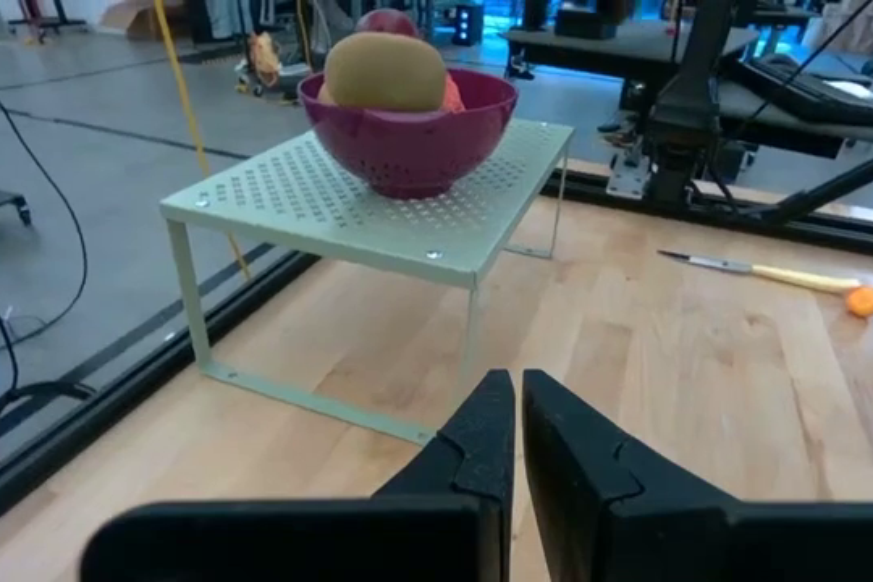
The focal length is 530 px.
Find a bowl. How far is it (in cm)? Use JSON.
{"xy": [408, 152], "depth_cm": 31.6}
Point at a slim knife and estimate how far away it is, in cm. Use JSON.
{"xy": [813, 282], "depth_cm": 58.7}
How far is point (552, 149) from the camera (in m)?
0.492
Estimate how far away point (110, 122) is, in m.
3.417
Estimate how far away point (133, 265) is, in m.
2.066
